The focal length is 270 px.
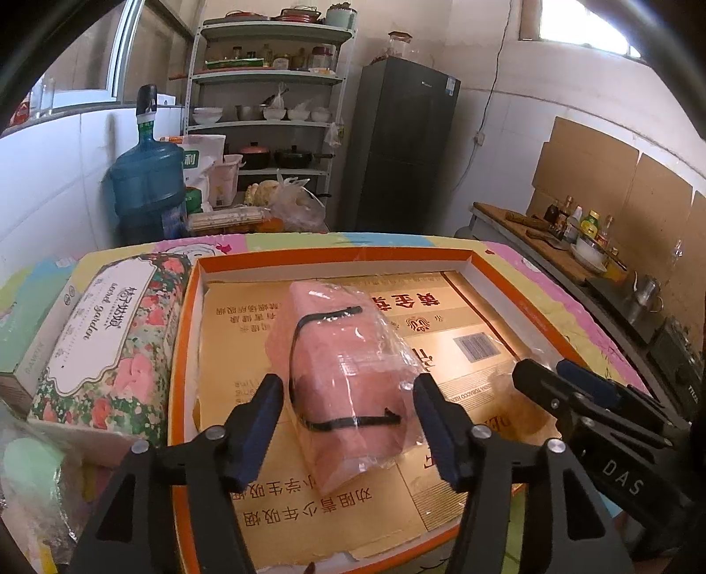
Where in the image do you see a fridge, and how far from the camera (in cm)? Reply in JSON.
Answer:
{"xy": [402, 150], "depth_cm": 152.8}

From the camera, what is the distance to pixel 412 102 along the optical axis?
1298 millimetres

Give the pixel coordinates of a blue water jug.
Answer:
[148, 186]

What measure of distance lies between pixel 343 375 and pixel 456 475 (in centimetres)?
6.0

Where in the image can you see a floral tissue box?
(106,336)

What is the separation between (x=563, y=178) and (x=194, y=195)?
1.750 metres

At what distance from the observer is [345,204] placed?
192.6cm

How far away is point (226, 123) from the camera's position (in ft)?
4.187

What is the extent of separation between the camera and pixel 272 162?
162.7 cm

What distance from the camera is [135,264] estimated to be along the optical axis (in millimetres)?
139

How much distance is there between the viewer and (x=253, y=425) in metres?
0.079

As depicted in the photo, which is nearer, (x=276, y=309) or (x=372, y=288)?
(x=276, y=309)

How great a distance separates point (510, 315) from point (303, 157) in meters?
1.764

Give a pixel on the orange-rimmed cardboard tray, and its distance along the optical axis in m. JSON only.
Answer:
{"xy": [336, 255], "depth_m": 0.246}

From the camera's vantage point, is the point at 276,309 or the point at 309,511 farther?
the point at 276,309

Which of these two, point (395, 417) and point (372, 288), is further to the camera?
point (372, 288)

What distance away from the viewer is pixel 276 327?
0.143 m

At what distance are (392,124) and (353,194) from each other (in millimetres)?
579

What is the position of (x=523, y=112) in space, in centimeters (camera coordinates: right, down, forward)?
(104.8, -119.0, 105.7)

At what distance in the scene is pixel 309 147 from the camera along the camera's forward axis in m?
1.737

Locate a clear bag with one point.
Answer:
(344,380)

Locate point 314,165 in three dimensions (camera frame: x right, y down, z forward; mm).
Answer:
(-247, -979, 1664)
